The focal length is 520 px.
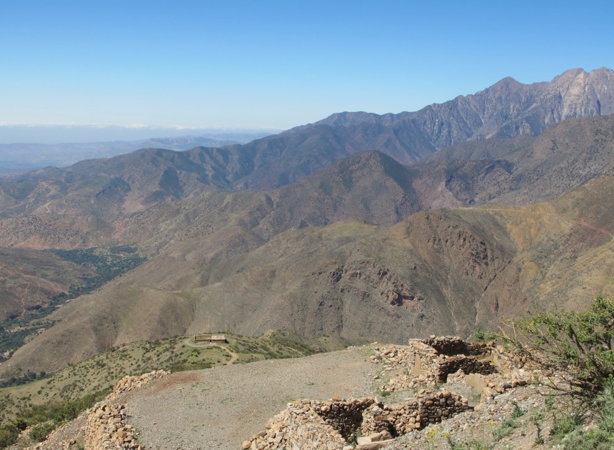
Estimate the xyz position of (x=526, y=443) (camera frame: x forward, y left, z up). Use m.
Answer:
(11.26, -4.88, -4.86)

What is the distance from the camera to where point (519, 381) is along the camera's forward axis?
16.9 meters

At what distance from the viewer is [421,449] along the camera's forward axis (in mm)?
13560

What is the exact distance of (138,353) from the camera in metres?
59.5

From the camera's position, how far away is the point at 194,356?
48394 millimetres

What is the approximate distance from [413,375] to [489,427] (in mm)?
11055

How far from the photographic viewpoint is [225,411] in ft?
75.1

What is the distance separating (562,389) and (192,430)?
14.4 metres

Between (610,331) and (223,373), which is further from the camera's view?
(223,373)

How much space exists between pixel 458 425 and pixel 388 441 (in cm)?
211

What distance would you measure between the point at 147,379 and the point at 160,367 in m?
21.8

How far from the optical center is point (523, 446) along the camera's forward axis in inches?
440

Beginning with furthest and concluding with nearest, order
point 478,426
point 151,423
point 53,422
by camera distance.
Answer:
point 53,422
point 151,423
point 478,426

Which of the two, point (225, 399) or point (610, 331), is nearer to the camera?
point (610, 331)

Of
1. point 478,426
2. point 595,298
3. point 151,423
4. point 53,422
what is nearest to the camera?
point 478,426

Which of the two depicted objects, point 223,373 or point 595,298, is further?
point 223,373

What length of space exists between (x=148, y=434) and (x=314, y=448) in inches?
309

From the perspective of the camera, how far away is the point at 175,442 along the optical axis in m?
19.5

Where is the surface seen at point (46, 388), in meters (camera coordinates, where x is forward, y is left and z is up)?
(56.92, 28.07, -17.76)

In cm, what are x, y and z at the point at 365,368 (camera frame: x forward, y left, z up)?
(2782, -319, -776)

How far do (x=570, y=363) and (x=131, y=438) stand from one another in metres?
15.2

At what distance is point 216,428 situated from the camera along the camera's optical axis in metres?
21.0

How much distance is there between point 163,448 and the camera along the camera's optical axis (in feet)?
62.1
